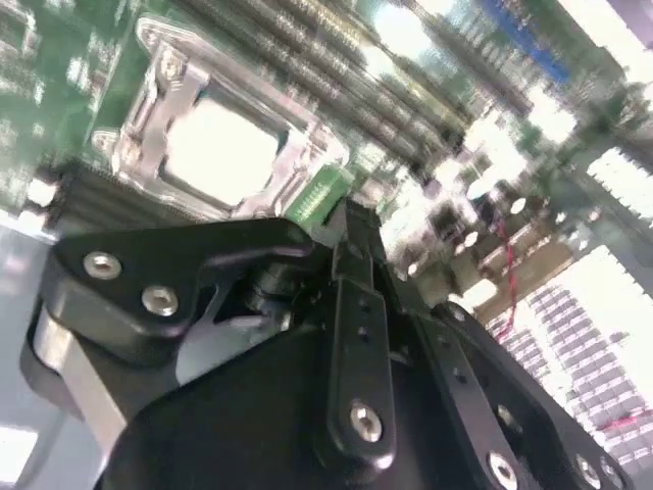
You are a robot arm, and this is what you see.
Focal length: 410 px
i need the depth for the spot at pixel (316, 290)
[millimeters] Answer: 114 millimeters.
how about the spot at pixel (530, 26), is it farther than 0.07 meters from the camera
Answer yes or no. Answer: Yes.
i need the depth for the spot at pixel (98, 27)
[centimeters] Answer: 15.8 centimeters.
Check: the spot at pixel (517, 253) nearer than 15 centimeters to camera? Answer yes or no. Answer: No.
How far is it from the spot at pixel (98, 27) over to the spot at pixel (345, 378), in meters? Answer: 0.167 meters.
